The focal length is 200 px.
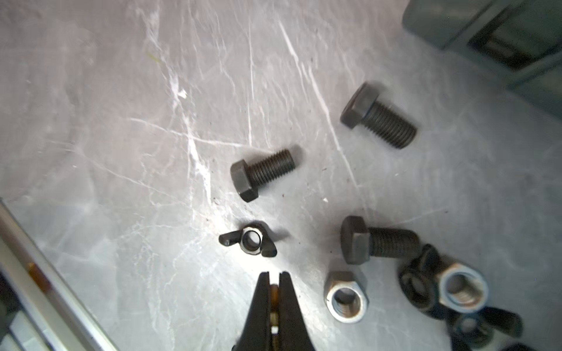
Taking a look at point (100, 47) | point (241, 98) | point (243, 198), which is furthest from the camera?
point (100, 47)

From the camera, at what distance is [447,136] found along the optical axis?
120 millimetres

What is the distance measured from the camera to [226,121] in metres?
0.152

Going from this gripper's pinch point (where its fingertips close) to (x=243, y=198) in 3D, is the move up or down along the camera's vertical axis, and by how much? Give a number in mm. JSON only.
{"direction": "up", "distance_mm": 34}

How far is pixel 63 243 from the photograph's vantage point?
0.185m

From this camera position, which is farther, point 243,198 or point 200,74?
point 200,74

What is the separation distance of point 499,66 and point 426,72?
0.103 ft

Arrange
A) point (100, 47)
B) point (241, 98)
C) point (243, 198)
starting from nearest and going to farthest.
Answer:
1. point (243, 198)
2. point (241, 98)
3. point (100, 47)

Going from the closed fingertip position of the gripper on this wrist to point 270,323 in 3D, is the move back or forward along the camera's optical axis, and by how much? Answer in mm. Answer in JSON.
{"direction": "back", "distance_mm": 28}

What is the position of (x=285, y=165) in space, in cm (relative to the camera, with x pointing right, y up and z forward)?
(0.7, 0.3, 12.7)

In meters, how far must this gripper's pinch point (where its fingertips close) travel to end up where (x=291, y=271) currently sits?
0.049

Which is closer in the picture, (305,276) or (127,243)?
(305,276)

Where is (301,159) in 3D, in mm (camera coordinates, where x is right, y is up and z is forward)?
(19, 7, 139)

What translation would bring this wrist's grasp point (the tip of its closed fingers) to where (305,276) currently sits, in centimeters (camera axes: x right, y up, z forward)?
(2.2, -1.9, 4.2)

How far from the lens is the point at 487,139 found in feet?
0.380

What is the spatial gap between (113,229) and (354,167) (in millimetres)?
205

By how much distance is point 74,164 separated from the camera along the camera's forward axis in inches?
7.29

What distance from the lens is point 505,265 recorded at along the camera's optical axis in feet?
0.371

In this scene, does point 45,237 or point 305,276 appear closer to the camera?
point 305,276

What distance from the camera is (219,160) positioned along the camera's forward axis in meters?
0.153

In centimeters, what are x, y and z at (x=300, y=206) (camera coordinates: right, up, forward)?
(1.8, -2.4, 13.8)

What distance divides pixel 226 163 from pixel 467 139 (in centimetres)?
15.7

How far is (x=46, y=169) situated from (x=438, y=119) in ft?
1.098

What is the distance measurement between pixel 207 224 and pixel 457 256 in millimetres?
166

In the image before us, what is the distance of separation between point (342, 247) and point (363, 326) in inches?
2.04

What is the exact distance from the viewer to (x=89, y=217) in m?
0.179

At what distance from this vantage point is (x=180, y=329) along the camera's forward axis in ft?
0.511
